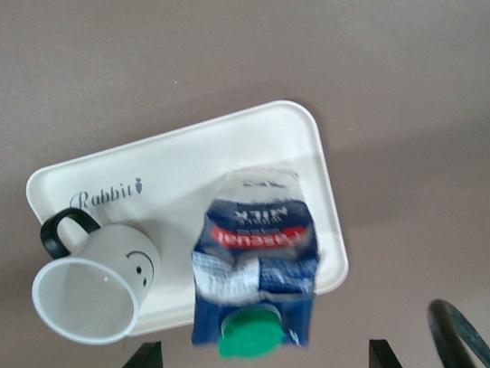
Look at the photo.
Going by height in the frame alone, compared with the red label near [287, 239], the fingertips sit lower.
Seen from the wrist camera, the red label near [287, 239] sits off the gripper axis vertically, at 0.043 m up.
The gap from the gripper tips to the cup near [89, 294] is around 0.284 m.
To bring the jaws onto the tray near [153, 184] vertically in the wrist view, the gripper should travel 0.071 m up.
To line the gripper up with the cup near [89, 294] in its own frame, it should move 0.197 m left and 0.043 m down.
